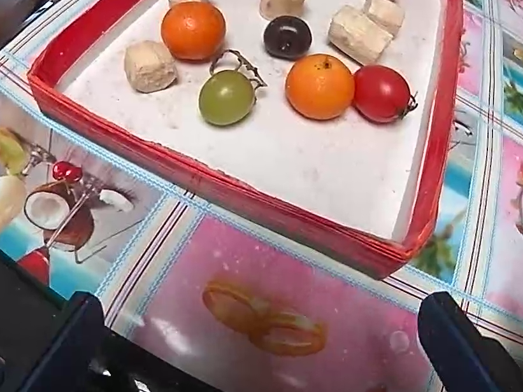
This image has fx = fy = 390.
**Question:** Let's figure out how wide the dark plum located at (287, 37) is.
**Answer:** 2.7 cm

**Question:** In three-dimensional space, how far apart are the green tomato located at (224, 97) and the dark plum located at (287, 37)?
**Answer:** 6.0 cm

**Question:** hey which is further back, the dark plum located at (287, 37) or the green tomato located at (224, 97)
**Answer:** the dark plum

